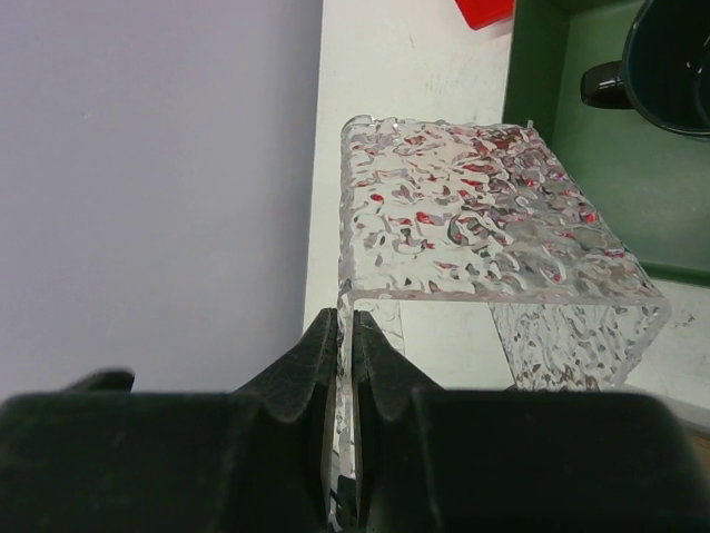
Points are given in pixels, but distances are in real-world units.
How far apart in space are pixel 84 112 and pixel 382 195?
20.89 inches

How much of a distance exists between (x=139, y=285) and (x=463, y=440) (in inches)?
24.42

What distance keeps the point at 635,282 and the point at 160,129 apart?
588mm

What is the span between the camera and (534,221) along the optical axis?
0.129m

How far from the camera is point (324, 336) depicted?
0.114 meters

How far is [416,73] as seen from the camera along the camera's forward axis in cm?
46.5

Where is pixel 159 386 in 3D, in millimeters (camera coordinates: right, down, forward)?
(-274, 169, 611)

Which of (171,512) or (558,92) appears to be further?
(558,92)

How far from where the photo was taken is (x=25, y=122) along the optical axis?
48.3 cm

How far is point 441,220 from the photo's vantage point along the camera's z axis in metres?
0.124

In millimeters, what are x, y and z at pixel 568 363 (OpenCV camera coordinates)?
(69, 31, 141)

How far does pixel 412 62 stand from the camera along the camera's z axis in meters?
0.470

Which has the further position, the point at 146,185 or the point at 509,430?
the point at 146,185

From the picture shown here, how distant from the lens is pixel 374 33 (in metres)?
0.524

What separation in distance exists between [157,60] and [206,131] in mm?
103

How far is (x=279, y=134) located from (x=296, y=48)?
0.437ft

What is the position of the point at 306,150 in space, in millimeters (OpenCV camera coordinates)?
(-77, -183, 693)

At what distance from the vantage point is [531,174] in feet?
0.494

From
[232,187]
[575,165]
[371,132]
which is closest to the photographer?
[371,132]

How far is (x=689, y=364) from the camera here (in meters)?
0.270

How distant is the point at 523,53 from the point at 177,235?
0.478 metres

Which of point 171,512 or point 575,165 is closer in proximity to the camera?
point 171,512

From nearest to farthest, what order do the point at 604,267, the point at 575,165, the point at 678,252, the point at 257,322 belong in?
the point at 604,267, the point at 678,252, the point at 575,165, the point at 257,322
